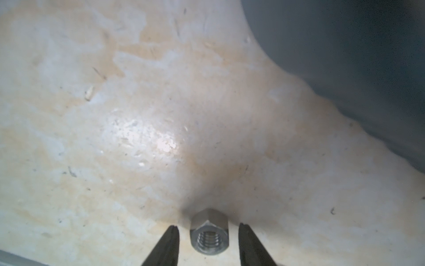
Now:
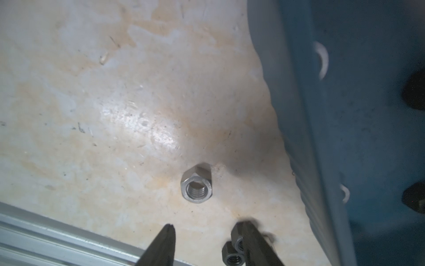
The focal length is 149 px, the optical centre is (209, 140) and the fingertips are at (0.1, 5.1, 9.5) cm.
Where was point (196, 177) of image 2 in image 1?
[210, 227]
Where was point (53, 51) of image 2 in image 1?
[34, 91]
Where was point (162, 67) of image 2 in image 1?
[157, 97]
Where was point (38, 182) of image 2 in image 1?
[34, 230]
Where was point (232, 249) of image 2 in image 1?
out of view
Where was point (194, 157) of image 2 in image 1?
[203, 197]
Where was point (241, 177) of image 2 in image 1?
[264, 218]
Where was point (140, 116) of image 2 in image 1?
[136, 154]
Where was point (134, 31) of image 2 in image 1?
[120, 59]
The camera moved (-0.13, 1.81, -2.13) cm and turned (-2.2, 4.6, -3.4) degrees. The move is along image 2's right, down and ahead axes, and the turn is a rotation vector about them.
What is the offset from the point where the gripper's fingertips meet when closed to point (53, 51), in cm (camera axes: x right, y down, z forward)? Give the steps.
Match in image 1: (34, 91)
Lens distortion: small
Corrected for the turn = (34, 91) rotated by (2.2, -4.6, 3.4) degrees = (3, 67)
Shift in x = 3 − 53 = -50 px
Pixels from centre = 3 − 209 = -206 px
Depth = (focal length × move right − pixels from centre × move ahead) ÷ shift = (149 × (-0.13) − (-206) × (-2.13)) ÷ (-50) = (-19.37 − 438.78) ÷ (-50) = -458.15 ÷ (-50) = 9.2 cm
Right of the camera ≈ -9.6 cm
Down from the camera ≈ -5.1 cm
From the fingertips = (right, down, depth) − fingertips = (-9.6, -5.1, 9.2) − (0.1, 5.1, 9.5) = (-9.7, -10.2, -0.3) cm
Would the fingertips close on that exact spot? no
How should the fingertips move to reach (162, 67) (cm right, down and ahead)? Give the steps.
Match in image 1: (157, 97)
Lens distortion: small, but non-square pixels can throw off triangulation
Depth ≈ 9.5 cm
Right of the camera ≈ -3.0 cm
Down from the camera ≈ -4.3 cm
From the fingertips = (right, down, depth) − fingertips = (-3.0, -4.3, 9.5) − (0.1, 5.1, 9.5) = (-3.1, -9.4, 0.0) cm
Would the fingertips close on that exact spot? no
